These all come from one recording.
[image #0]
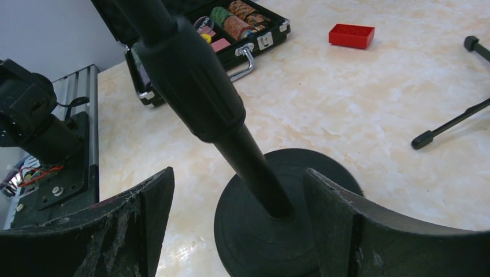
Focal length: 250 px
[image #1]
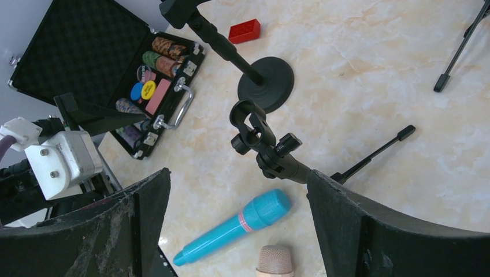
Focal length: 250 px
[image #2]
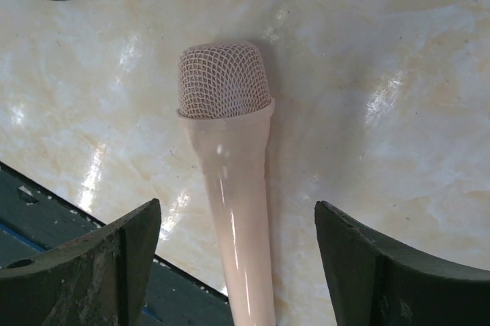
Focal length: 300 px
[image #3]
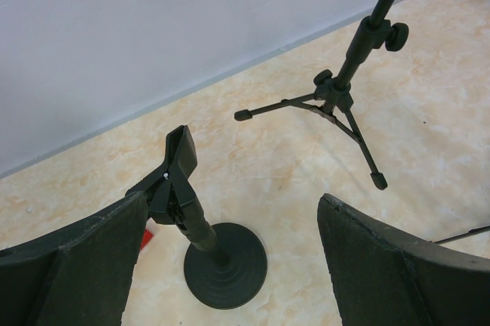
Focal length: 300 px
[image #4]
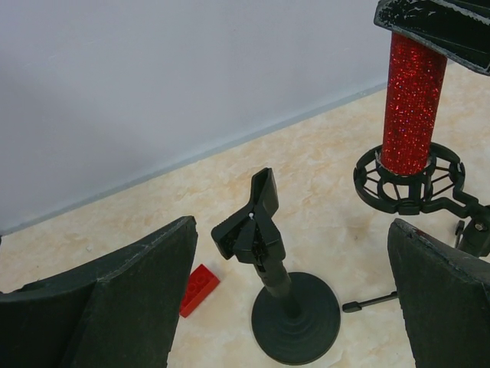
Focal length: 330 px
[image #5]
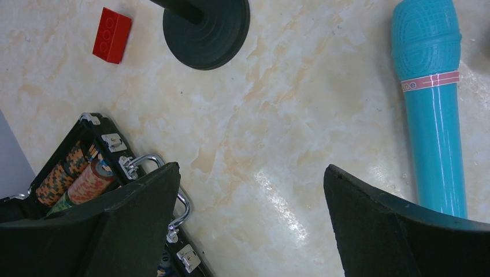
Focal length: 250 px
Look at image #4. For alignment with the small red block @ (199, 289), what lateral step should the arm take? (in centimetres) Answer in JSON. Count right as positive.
{"right_cm": -12}
